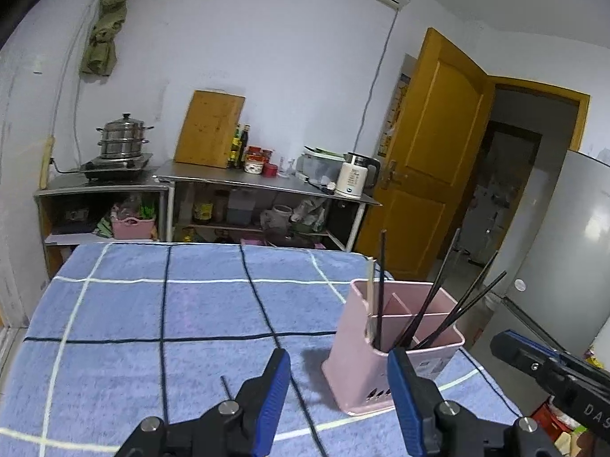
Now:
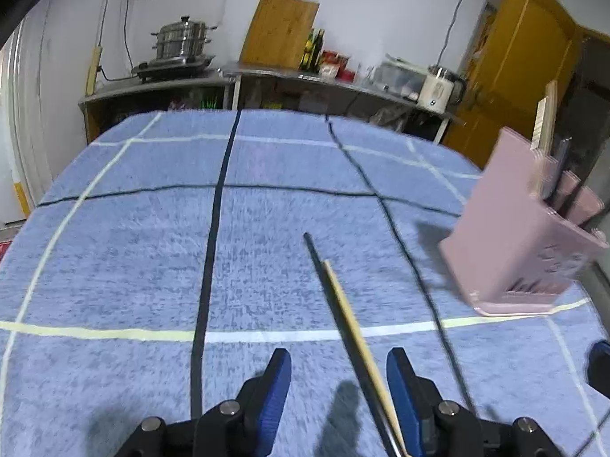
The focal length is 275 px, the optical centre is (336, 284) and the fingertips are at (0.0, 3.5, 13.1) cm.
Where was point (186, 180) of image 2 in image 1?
[137, 334]
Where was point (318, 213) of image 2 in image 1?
[229, 358]
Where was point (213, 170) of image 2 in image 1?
[154, 322]
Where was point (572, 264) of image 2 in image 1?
[422, 367]
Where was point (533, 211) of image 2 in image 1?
[369, 350]
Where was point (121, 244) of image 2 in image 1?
[105, 388]
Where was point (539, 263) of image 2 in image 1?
[385, 379]
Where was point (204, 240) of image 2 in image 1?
[158, 386]
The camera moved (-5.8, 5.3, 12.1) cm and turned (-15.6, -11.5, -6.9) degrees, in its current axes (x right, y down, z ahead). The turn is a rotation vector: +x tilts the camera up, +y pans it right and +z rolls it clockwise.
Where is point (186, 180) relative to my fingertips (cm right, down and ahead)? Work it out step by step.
In image 1: (137, 334)
Lens distortion: too large to triangulate
Depth ≈ 23.3 cm
Right of the camera ≈ -15.2 cm
Down from the camera ≈ -10.5 cm
From the fingertips = (right, down, depth) - fingertips = (-15.2, -10.5, 23.3) - (0.0, 3.5, 13.1) = (-15.2, -14.0, 10.2) cm
Between the fingers? no
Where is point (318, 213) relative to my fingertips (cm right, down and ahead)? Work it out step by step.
In image 1: (229, 358)
Lens distortion: too large to triangulate
Depth ≈ 24.5 cm
Right of the camera ≈ -1.7 cm
Down from the camera ≈ -6.5 cm
From the fingertips = (right, down, depth) - fingertips = (-1.7, -6.5, 24.5) - (0.0, 3.5, 13.1) = (-1.7, -10.0, 11.4) cm
Between the fingers? no
